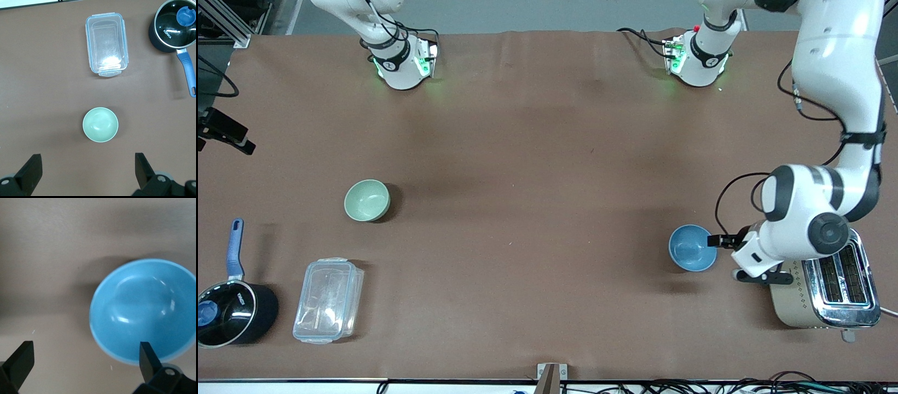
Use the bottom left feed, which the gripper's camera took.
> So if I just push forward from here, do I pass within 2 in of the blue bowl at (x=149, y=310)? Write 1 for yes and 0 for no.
0
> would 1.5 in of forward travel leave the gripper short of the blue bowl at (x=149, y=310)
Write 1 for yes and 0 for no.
1
